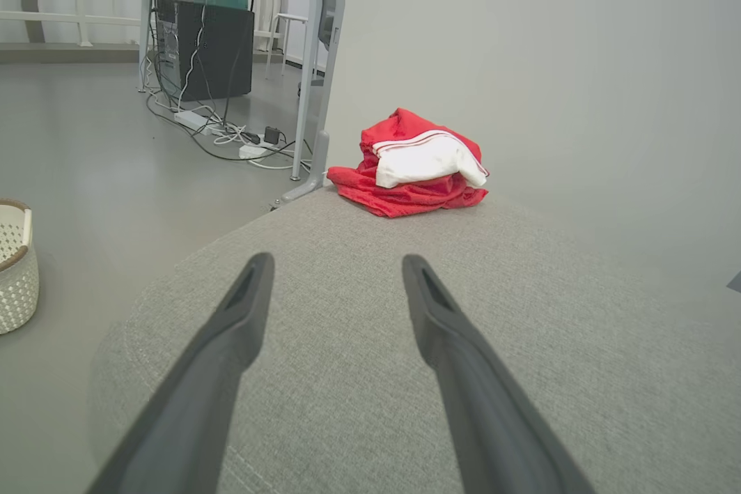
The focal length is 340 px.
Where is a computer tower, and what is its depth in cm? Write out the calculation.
Pixel: (218, 77)
Endpoints: (158, 48), (251, 53)
Size in the image = √((251 - 158)² + (53 - 48)²) = 93 px
Physical size ≈ 44.3 cm
Distance = focal length × physical size / size in the image = 340 × 44.3 / 93 = 162.0 cm
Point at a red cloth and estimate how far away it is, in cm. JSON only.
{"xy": [416, 197], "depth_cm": 37.3}
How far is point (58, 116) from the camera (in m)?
1.436
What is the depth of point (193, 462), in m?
0.056
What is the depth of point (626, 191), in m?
0.660
